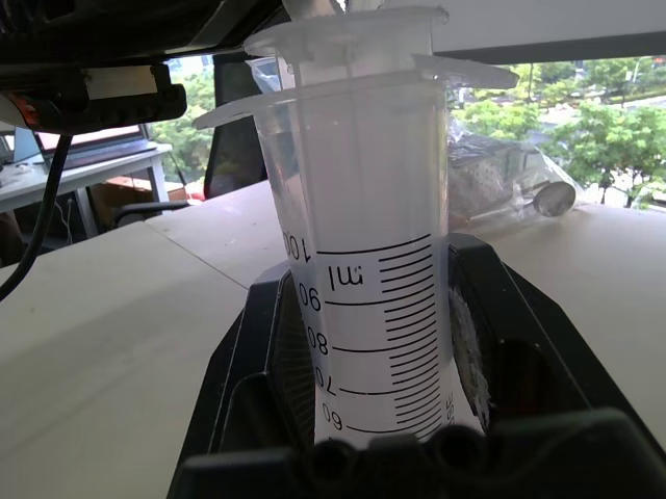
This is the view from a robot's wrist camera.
Question: how far away is the syringe at pixel x=364, y=260 from the camera in this shot
Answer: 7.6 cm

Question: Depth difference? the spot at x=232, y=243 vs. the spot at x=364, y=211.
Answer: 43.2 cm

Question: what depth is the spot at x=512, y=443 at
Answer: 5.9 cm

Question: Measure how far the spot at x=512, y=443 and the syringe at pixel x=364, y=260 are from each other.
Answer: 3.7 cm

Question: Less than 53 cm from the camera: is that where the spot at x=221, y=283 is? (yes/no)
Answer: Yes

Question: What's the range from the camera to the spot at x=306, y=175?
Answer: 7.4 cm

Question: Tell me the distance from the camera to the spot at x=459, y=284.
Answer: 7.9 cm

Question: Looking at this photo, what's the depth of the spot at x=412, y=225?
Answer: 7.6 cm

